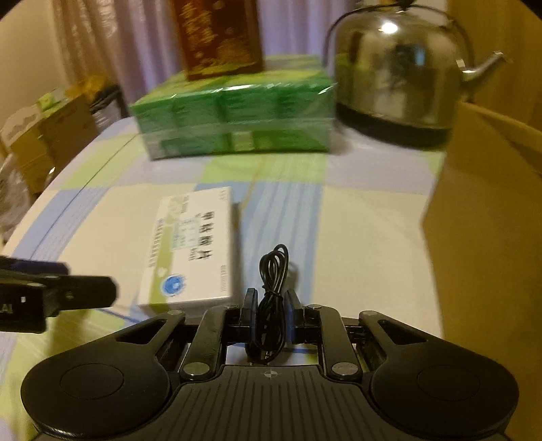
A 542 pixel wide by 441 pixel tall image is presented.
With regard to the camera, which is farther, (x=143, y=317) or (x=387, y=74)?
(x=387, y=74)

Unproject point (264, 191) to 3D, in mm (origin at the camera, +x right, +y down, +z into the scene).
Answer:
(-5, -47, 269)

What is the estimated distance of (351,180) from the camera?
10.67 inches

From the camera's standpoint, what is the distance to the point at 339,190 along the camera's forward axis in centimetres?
26.1

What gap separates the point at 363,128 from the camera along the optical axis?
33.7 centimetres

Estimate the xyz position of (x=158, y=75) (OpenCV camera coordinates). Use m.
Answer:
(-0.608, -0.877, 1.093)

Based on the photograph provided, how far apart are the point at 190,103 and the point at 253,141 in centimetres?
9.5

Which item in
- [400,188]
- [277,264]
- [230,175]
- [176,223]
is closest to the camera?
[277,264]

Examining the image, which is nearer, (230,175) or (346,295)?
(346,295)

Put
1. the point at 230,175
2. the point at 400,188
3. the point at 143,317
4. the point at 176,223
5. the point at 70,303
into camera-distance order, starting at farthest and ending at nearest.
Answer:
the point at 230,175, the point at 400,188, the point at 176,223, the point at 143,317, the point at 70,303

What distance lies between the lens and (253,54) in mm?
274

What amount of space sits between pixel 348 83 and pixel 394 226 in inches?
9.37

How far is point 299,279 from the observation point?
19.5 cm

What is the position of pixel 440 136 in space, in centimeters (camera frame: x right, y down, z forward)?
(25.9, -14.9, 29.8)

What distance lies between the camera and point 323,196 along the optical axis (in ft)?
0.842

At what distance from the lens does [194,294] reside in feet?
0.539

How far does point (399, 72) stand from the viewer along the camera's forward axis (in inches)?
10.43

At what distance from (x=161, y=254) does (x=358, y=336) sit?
16.1cm

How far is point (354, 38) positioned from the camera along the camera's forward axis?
27.1cm

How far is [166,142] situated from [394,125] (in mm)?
321

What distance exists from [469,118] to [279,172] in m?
0.214

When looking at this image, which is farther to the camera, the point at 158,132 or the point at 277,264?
the point at 158,132

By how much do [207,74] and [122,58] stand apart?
1.318 m
